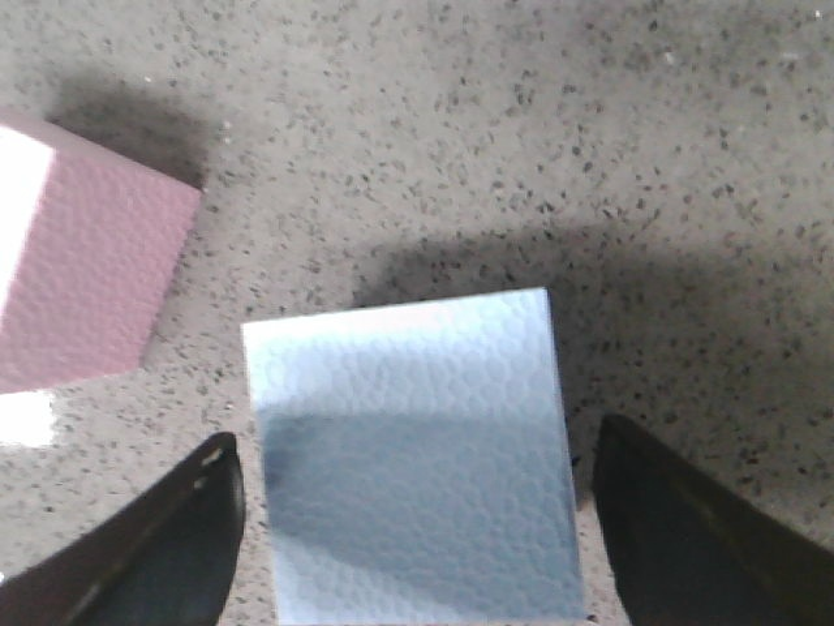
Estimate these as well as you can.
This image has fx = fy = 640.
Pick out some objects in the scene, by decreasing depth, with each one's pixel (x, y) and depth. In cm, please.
pink block: [91, 238], 15.7 cm
light blue block: [417, 466], 12.0 cm

